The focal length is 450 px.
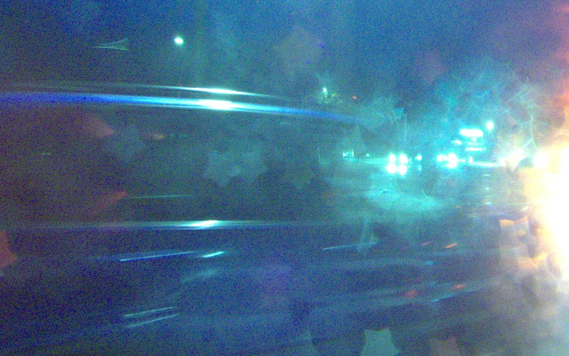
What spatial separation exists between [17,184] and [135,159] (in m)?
0.40

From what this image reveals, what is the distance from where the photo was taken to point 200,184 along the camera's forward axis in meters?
1.88

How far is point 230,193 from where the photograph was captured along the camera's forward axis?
9.93 feet

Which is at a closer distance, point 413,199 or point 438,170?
point 413,199

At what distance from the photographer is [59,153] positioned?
1653 millimetres

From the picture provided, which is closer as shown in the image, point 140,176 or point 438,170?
point 140,176

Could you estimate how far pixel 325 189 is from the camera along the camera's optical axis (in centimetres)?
204

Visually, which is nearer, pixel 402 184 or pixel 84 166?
pixel 84 166

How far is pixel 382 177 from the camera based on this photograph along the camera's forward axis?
2.30 m

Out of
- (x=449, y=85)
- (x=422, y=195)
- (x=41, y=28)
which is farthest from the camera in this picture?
(x=449, y=85)

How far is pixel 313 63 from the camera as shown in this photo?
3211cm

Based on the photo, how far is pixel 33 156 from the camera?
1612 mm

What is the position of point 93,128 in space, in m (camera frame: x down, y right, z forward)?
(-0.18, -0.74, 1.77)

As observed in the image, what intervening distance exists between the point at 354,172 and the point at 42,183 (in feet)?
4.30

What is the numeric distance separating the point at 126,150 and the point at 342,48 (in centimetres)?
440

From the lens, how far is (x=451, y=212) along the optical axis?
2491 millimetres

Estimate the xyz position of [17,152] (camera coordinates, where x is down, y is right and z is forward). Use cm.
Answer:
(-9, -95, 164)

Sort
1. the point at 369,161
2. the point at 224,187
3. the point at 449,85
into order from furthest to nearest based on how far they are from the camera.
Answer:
the point at 449,85, the point at 224,187, the point at 369,161

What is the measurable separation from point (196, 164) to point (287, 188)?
1.52 feet

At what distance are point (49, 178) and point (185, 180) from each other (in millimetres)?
471

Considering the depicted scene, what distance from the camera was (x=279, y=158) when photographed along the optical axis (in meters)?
2.15

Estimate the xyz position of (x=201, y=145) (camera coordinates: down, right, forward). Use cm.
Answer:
(-13, -34, 186)

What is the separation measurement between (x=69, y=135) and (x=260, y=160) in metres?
0.81
